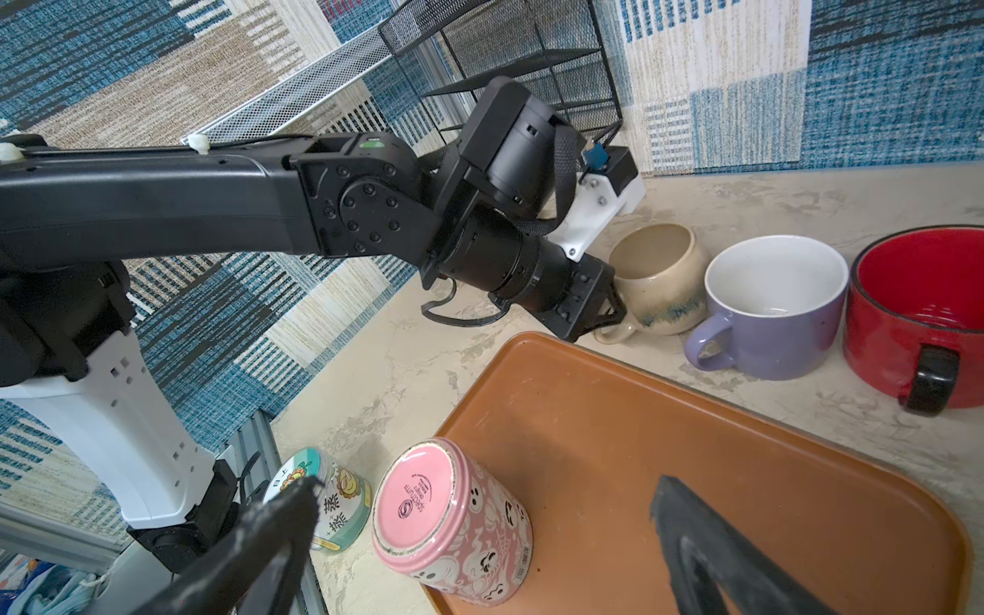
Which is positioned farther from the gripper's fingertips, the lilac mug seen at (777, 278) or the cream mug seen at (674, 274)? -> lilac mug
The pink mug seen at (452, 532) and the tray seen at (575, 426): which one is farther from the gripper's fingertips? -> tray
